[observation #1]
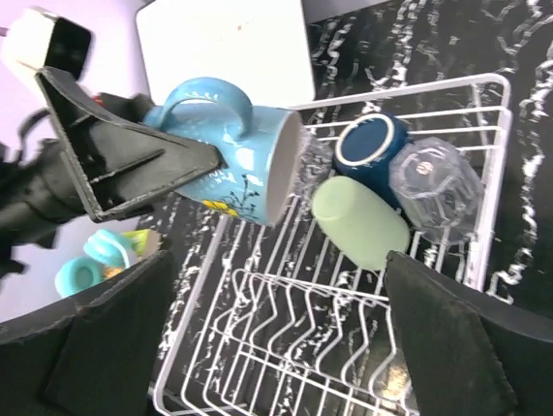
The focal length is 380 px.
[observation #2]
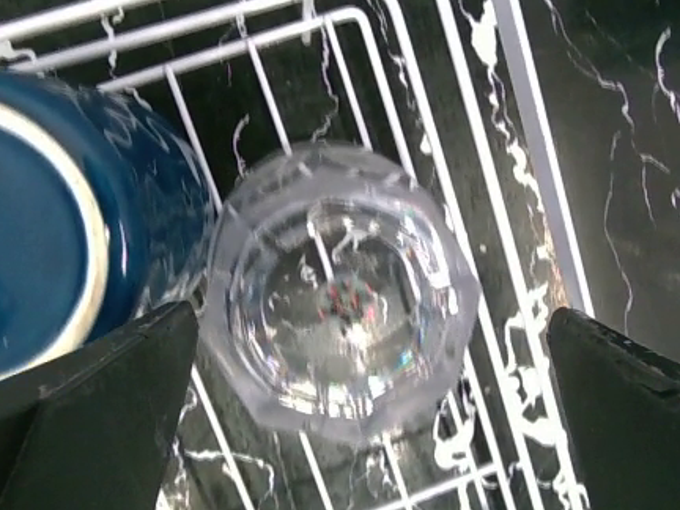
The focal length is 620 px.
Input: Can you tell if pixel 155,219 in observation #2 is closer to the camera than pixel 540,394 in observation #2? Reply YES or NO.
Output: YES
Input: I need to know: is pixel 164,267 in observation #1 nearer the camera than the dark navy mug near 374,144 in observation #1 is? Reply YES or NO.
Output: YES
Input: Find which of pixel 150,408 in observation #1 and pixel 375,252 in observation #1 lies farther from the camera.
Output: That's pixel 150,408 in observation #1.
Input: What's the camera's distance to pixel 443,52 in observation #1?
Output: Roughly 0.548 m from the viewpoint.
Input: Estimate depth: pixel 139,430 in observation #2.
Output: 0.117 m from the camera.
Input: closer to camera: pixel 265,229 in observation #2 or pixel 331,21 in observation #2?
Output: Pixel 265,229 in observation #2 is the nearer one.
